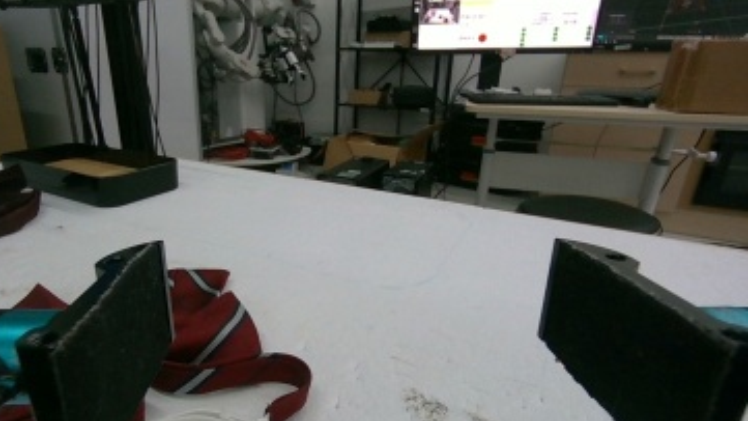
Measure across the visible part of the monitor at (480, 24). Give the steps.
True span: about 58.7 cm
Edges: (413, 24), (595, 24)
Apparent span = 595 - 413 = 182 px
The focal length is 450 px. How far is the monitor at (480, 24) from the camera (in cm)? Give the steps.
Depth = focal length * true span / apparent span = 450 * 58.7 / 182 = 145.1 cm
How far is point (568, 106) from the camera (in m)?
1.294
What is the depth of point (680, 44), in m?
1.201
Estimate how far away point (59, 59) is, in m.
1.993
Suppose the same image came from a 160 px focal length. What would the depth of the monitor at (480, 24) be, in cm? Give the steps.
Depth = focal length * true span / apparent span = 160 * 58.7 / 182 = 51.6 cm
